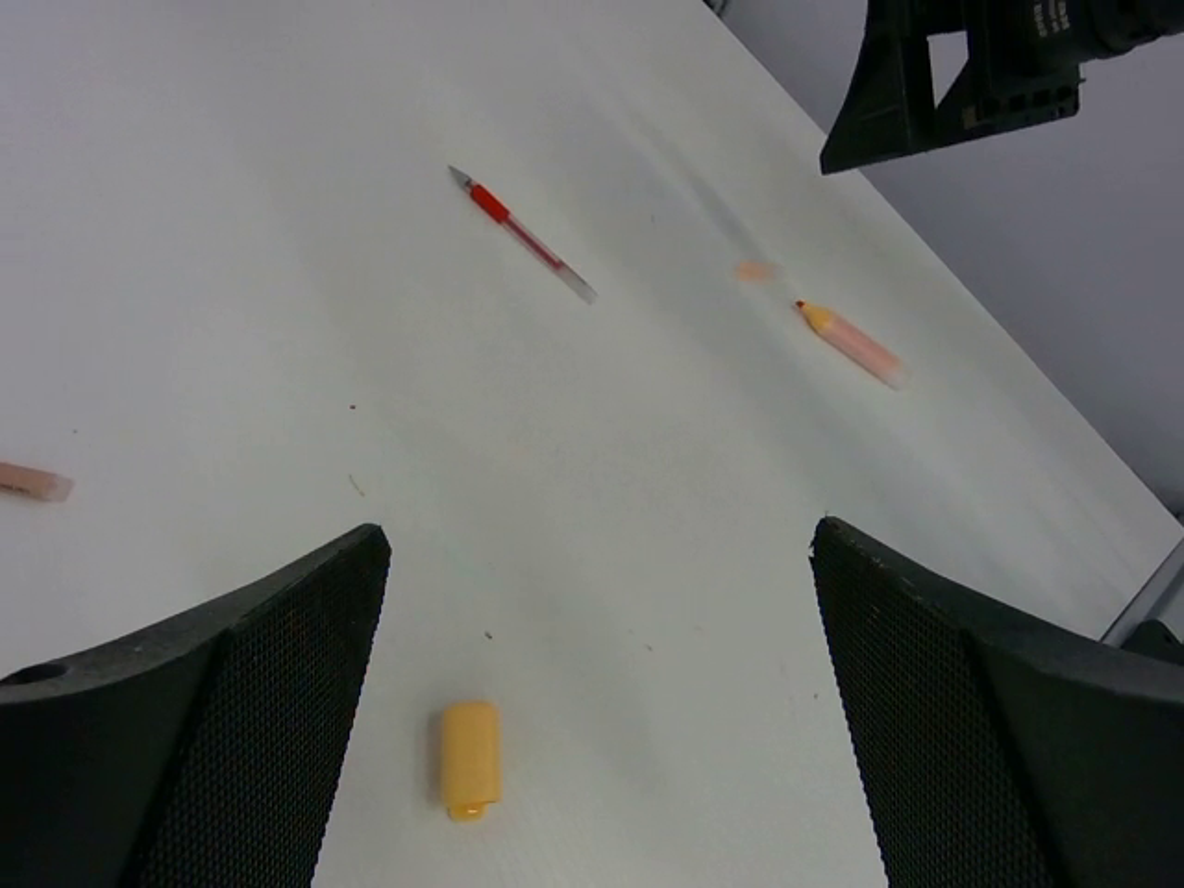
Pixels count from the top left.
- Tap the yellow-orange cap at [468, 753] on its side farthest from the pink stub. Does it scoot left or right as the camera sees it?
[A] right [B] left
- [B] left
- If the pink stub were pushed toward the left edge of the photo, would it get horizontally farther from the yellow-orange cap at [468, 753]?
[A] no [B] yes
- [B] yes
